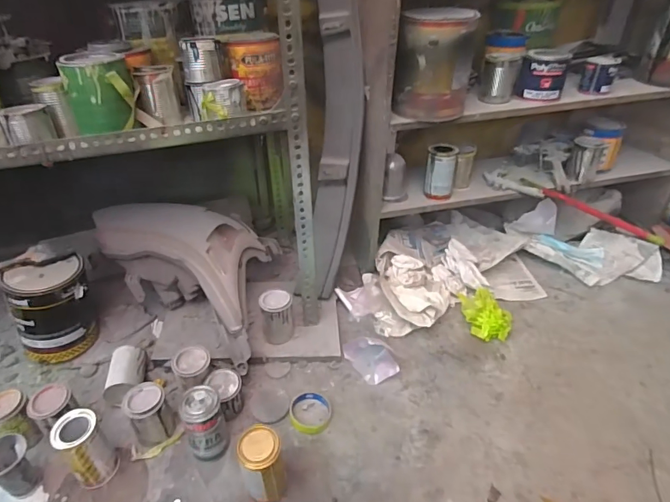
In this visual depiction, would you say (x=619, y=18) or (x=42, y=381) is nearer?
(x=42, y=381)

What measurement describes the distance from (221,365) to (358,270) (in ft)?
1.551

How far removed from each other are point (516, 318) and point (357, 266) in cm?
42.7

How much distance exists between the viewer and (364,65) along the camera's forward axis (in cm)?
100.4

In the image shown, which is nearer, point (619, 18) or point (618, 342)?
point (618, 342)

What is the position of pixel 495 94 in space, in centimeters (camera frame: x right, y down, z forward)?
(39.1, -38.6, 108.1)

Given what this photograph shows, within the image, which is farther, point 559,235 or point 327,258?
point 559,235

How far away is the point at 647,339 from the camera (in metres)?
1.086

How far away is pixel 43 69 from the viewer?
783mm

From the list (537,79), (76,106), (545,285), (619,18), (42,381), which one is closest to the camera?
(76,106)

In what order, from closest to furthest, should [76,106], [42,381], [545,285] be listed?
[76,106]
[42,381]
[545,285]

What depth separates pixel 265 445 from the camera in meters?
0.695

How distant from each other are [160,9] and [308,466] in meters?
0.922

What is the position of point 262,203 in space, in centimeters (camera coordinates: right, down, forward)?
(-23.3, -15.4, 136.2)

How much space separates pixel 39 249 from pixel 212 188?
1.625ft

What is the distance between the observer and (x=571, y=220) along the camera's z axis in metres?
1.334

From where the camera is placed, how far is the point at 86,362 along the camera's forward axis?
100.0cm

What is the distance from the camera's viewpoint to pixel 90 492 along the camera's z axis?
0.766 meters

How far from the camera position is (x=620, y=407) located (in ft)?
3.058

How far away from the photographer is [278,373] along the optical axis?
37.98 inches

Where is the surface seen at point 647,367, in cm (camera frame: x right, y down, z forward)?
(67.7, 25.2, 101.2)

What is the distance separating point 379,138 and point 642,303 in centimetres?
81.6

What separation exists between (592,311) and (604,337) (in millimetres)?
91
